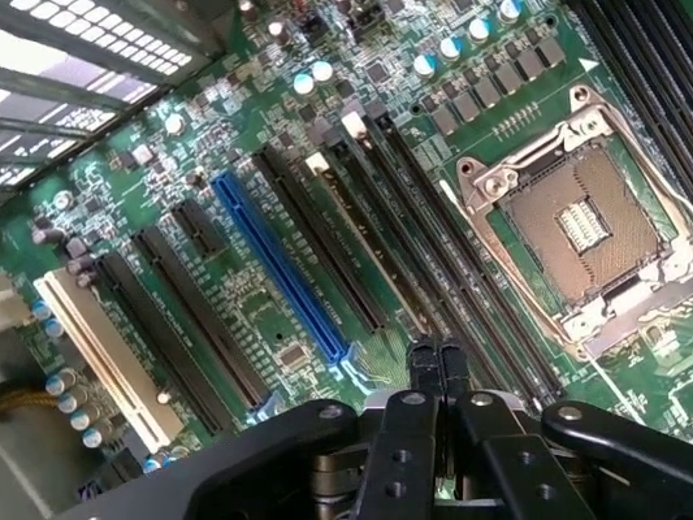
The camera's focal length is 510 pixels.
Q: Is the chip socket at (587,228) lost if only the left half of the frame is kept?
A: Yes
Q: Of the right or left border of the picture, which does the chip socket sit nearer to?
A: Right
